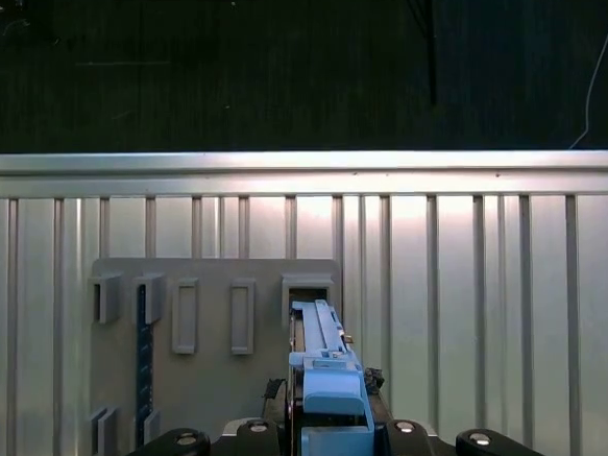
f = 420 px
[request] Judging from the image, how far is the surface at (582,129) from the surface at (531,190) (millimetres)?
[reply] 1061 millimetres
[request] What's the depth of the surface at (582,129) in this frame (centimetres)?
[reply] 118.7 centimetres
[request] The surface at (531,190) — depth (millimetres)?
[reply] 353 millimetres
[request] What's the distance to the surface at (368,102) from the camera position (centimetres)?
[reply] 116.4 centimetres
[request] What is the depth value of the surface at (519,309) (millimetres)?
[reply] 352 millimetres
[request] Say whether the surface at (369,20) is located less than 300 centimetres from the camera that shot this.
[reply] Yes
